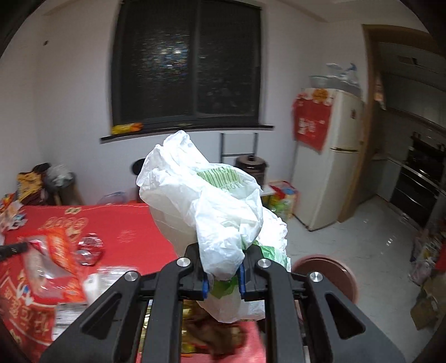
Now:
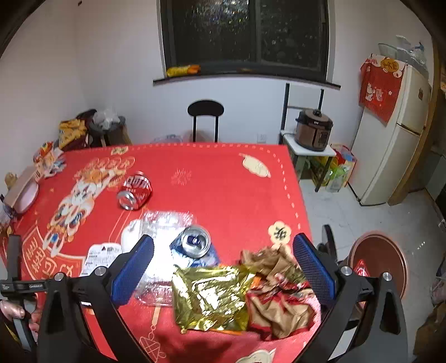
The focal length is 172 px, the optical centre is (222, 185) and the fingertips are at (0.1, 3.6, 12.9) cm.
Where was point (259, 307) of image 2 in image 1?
[196, 332]
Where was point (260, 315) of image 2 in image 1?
[197, 338]
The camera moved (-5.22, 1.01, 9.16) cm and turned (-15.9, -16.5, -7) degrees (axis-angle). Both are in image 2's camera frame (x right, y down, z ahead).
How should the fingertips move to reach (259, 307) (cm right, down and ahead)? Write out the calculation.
Match in image 1: (196, 332)
Lens distortion: too large to triangulate
Depth ≈ 19.2 cm
Right of the camera ≈ 5.2 cm
Down from the camera ≈ 17.1 cm
From the fingertips = (right, down, depth) − fingertips = (5.2, 17.1, 19.2) − (0.1, 3.6, 12.9) = (5.1, 13.5, 6.3) cm
Between the fingers? no
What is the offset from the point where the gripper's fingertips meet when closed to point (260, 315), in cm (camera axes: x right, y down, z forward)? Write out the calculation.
Match in image 1: (197, 338)
Lens distortion: too large to triangulate
Depth ≈ 18.5 cm
Right of the camera ≈ 5.4 cm
Down from the camera ≈ 18.1 cm
From the fingertips = (right, down, depth) − fingertips = (5.4, 18.1, 18.5) − (0.1, 3.6, 12.9) = (5.3, 14.5, 5.6) cm
Between the fingers? no
